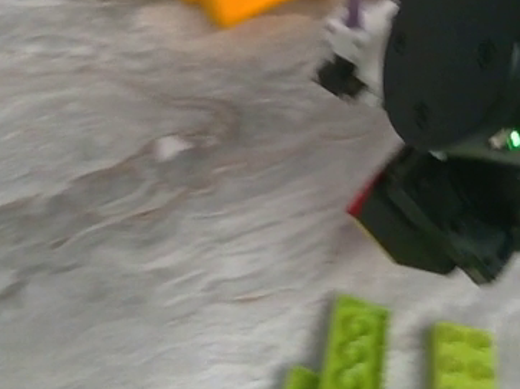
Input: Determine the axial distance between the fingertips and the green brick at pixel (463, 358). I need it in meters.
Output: 0.150 meters
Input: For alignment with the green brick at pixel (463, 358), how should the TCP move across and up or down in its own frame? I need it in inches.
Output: right by 4.6 inches and down by 7.2 inches
